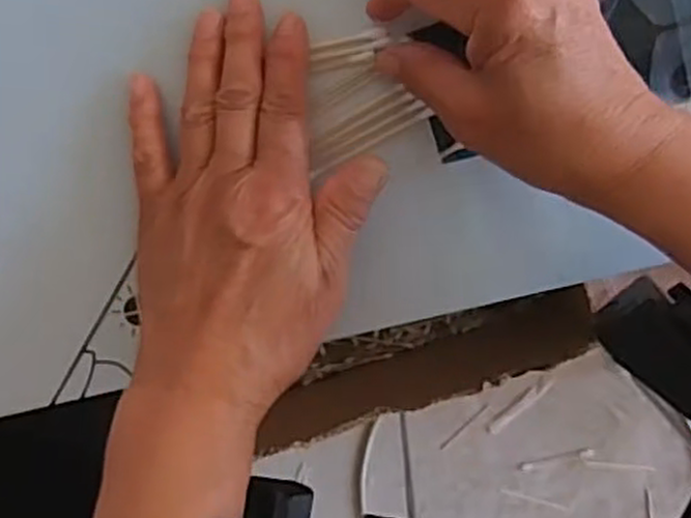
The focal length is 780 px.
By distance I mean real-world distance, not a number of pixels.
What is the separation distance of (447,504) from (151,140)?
0.634 m

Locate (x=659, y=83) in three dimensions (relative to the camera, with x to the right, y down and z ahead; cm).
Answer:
(13.4, -7.6, 33.1)

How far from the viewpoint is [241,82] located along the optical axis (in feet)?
1.025

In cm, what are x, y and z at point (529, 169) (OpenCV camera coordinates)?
(6.6, -3.3, 28.1)

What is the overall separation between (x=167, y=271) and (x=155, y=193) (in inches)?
1.42

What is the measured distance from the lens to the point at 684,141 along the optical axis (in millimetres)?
264

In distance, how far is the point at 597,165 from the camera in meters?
0.269

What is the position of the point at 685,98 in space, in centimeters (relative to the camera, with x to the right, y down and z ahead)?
(14.5, -6.9, 33.0)

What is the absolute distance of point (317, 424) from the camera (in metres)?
0.816

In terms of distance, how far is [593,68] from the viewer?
0.874ft

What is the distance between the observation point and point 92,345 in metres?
0.360

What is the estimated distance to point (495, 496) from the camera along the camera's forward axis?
2.781 ft

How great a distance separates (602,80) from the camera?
0.267m

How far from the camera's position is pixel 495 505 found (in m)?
0.851
